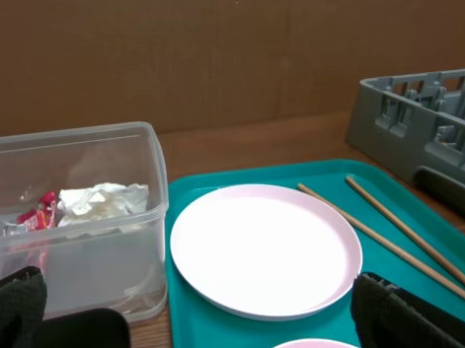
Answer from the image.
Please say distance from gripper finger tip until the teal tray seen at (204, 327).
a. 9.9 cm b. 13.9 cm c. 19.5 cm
c
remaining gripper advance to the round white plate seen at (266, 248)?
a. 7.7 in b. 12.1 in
a
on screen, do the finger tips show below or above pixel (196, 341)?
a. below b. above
b
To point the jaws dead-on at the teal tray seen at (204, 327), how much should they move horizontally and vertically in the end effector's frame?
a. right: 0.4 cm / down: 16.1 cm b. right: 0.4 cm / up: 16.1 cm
a
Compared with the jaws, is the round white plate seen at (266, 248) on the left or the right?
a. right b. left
a
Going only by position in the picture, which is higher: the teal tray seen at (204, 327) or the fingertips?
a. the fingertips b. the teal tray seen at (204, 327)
a
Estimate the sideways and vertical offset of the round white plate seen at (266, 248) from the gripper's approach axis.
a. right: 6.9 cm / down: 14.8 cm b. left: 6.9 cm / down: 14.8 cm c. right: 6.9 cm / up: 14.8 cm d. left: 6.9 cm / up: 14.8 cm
a
